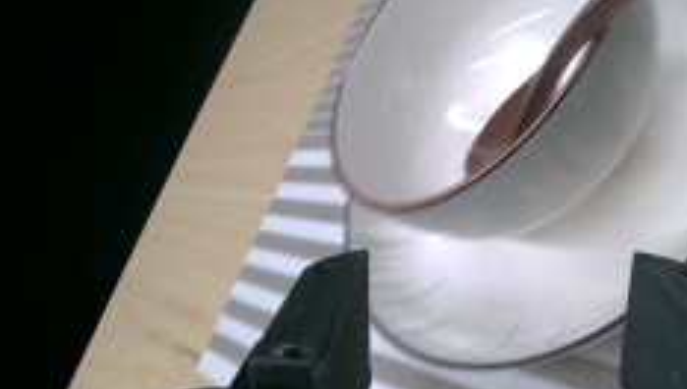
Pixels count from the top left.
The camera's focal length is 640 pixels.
Prompt: Can you tell how far the point at (225,369) is from the camera?
Response: Roughly 0.371 metres

Prompt: Could you figure out which of the point at (608,51) and the point at (210,260) is farther away?
Response: The point at (210,260)

Prompt: Which is closer: the point at (172,361), the point at (69,207)?
Response: The point at (172,361)

Prompt: Range to the point at (228,240)?
Response: Roughly 0.444 metres

Prompt: Estimate how far the point at (210,260) lies from the point at (608,51) in the physical scene.
Response: Roughly 0.341 metres

Prompt: Now find how far the point at (228,240) is from the point at (225,369).
Response: Roughly 0.101 metres

Prompt: What's the depth of the point at (626,249) in this frame?
Response: Roughly 0.198 metres

